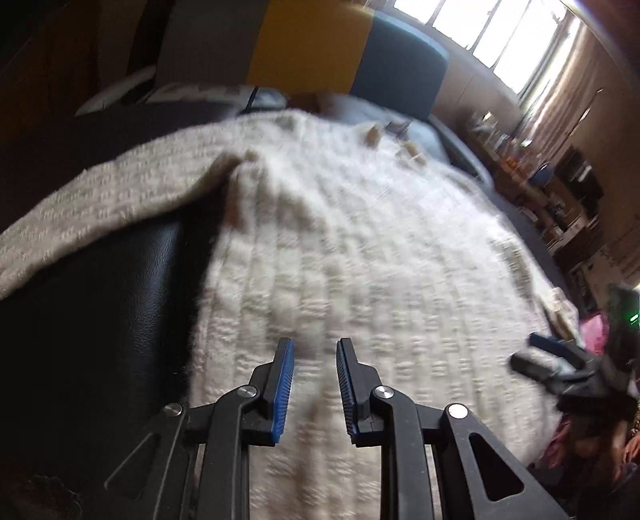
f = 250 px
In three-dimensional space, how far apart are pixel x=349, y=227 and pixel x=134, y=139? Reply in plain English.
roughly 11.3 inches
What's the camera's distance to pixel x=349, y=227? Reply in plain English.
Depth: 7.7 inches.
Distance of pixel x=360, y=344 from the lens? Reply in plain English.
Approximately 5.7 inches.
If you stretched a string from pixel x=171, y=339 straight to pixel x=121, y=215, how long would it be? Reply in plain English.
Looks like 4.4 inches.
